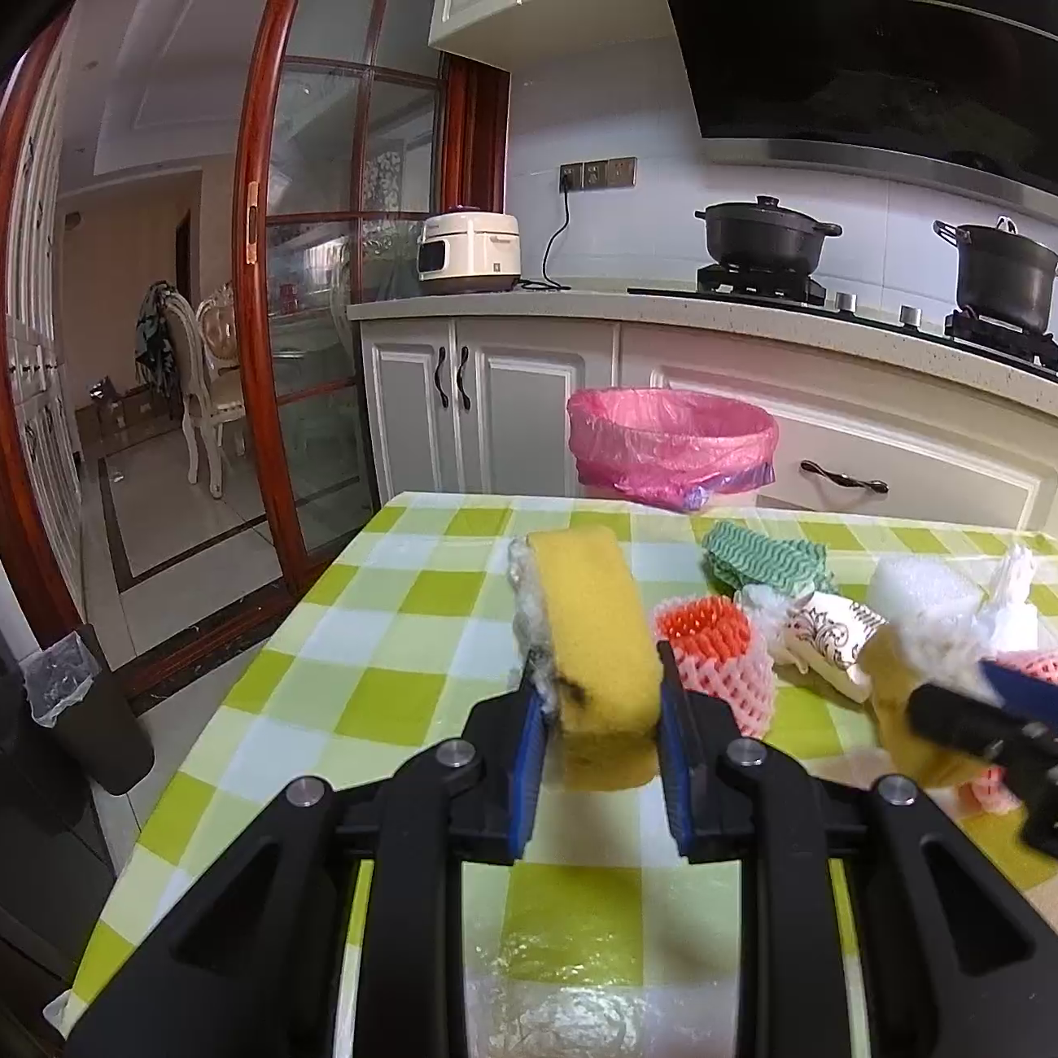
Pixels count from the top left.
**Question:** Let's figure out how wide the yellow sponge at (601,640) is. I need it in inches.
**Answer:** 0.9

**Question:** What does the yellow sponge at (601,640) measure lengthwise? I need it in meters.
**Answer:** 0.068

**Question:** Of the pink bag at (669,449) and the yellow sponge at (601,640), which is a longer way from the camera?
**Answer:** pink bag

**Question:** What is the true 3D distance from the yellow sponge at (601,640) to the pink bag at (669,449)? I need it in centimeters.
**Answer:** 39.9

